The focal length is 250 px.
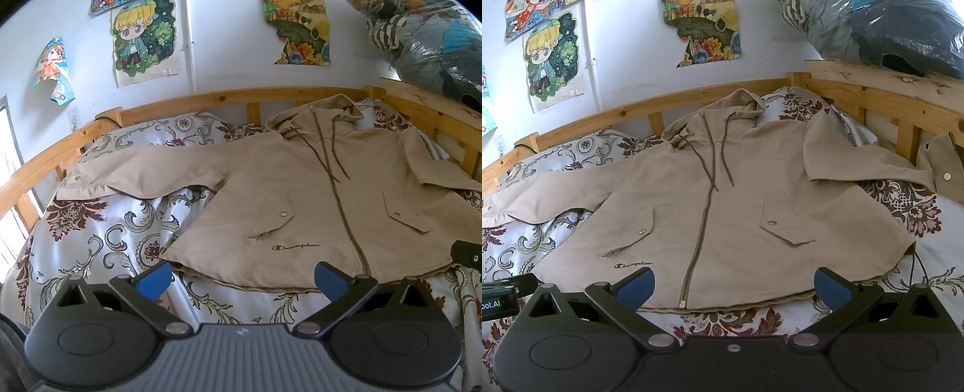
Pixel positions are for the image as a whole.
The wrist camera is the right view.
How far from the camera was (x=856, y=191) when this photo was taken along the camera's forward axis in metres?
0.337

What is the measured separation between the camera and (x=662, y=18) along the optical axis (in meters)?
0.684

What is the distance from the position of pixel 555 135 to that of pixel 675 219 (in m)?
0.654

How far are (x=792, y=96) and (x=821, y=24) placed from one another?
0.248 meters

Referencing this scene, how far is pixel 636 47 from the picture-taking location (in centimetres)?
72.0

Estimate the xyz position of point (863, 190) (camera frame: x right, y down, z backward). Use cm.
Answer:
(22.5, -1.3, -34.9)

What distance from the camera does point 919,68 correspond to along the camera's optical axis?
0.987ft

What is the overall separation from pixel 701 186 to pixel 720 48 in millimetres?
554

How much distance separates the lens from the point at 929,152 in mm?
339

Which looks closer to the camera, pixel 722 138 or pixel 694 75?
pixel 722 138

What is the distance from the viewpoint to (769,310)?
263 mm

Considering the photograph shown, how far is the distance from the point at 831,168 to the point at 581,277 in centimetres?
47.2

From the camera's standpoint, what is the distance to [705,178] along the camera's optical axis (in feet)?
1.920

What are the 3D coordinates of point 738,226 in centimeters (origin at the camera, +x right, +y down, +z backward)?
(2.7, 5.3, -42.3)

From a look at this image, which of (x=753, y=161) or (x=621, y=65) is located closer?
(x=753, y=161)

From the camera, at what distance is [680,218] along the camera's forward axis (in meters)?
0.479

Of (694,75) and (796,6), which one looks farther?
(694,75)
